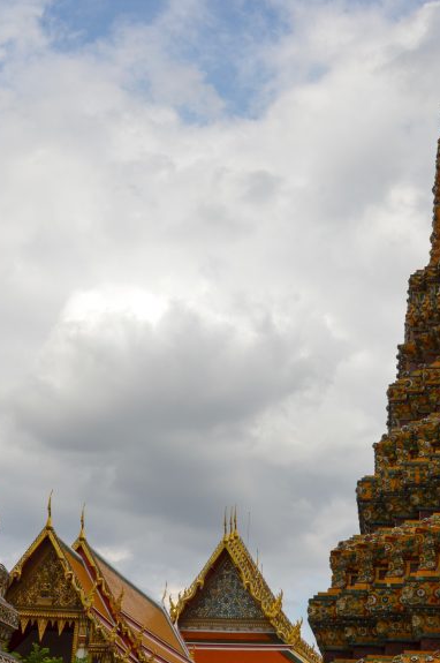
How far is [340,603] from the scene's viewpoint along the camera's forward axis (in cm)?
1136

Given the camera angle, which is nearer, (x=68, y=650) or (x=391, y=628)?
(x=391, y=628)

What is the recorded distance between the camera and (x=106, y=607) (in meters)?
26.1

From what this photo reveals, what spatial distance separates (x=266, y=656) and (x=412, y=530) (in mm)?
22876

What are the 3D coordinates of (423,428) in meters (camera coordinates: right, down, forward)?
(2.93, 1.40, 12.46)

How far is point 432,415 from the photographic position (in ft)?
41.6

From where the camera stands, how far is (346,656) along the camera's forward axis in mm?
11769

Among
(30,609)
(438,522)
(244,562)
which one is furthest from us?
(244,562)

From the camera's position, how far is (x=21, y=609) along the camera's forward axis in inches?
988

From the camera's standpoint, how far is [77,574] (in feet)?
85.3

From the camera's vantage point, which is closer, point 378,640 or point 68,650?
point 378,640

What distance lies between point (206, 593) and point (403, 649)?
24052mm

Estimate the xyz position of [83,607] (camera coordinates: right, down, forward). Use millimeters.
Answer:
(-3947, 7962, 24806)

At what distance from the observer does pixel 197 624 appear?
110 ft

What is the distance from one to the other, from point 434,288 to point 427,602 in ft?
20.0

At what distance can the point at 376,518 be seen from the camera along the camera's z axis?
42.3 feet

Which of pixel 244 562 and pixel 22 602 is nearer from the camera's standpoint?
pixel 22 602

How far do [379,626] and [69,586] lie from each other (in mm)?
16183

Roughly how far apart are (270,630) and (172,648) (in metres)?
4.26

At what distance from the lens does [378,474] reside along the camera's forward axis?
499 inches

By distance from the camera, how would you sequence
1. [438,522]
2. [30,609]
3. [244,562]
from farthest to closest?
[244,562]
[30,609]
[438,522]

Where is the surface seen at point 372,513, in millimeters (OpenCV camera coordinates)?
(2293, 2739, 12966)

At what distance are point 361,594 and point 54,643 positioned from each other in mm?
16988
